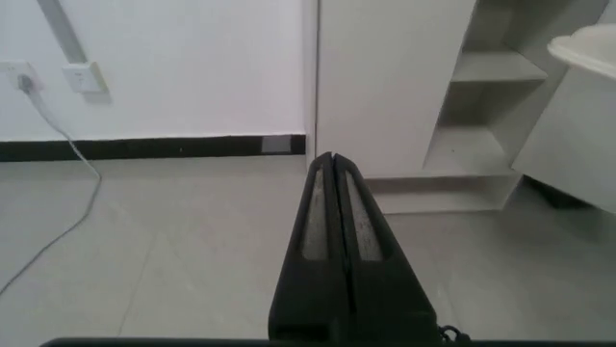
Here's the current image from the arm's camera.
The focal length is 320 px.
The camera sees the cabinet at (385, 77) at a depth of 594 mm.
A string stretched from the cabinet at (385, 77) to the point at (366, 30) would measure 99 mm.
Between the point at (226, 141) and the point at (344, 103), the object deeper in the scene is the point at (226, 141).
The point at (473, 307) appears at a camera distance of 690 mm.
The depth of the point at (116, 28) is 780 mm.
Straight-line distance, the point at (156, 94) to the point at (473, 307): 978 mm.
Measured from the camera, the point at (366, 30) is 532 mm away.
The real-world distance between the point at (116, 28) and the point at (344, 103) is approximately 612 mm.
